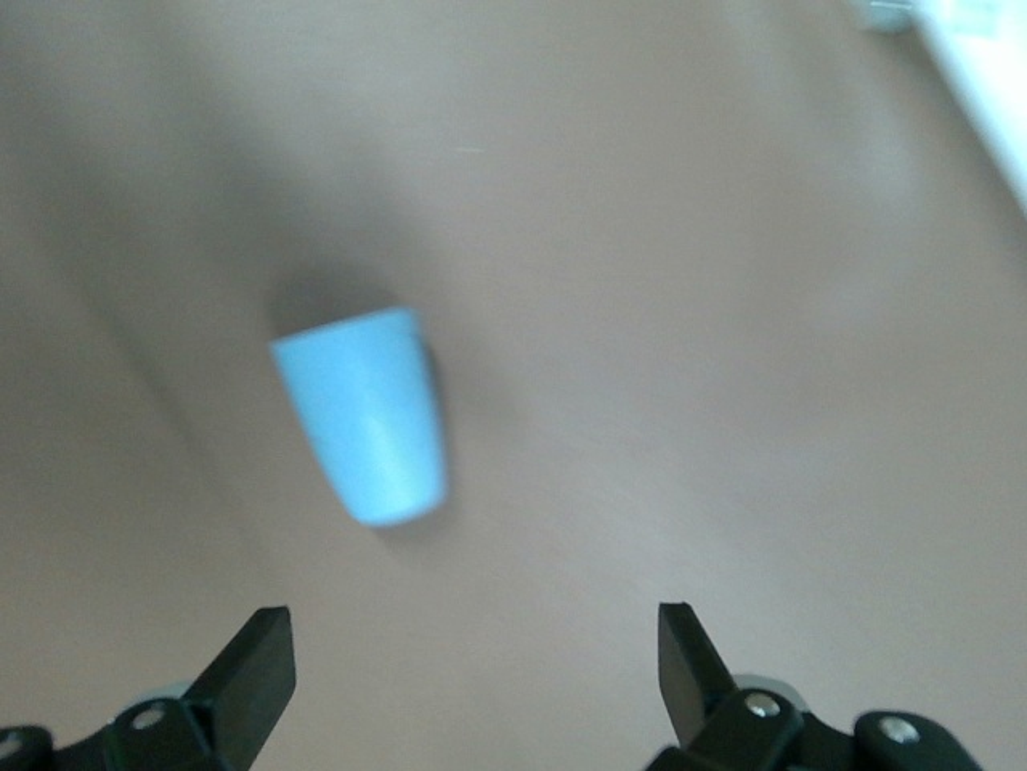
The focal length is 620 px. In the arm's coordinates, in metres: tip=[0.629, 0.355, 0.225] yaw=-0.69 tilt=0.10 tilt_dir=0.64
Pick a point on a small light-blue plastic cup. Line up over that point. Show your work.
Small light-blue plastic cup: pixel (355, 373)
Spot straight below the gripper: (487, 481)
Gap right in the image ≈ -0.066 m
Gap up in the image ≈ 0.065 m
Image right, in the arm's axes = (cos(yaw), sin(yaw)) = (cos(-0.69), sin(-0.69)) = (0.771, -0.637)
Image up, in the arm's axes = (-sin(yaw), cos(yaw)) = (0.637, 0.771)
Move = gap right × image right + gap up × image up = -0.066 × (0.771, -0.637) + 0.065 × (0.637, 0.771) = (-0.009, 0.092) m
Goal = tip + move = (0.629, 0.355) + (-0.009, 0.092) = (0.620, 0.447) m
Length of the move = √((-0.009)² + 0.092²) = 0.092 m
Already lined up (within 0.02 m)? 0.092 ≥ 0.02, so no
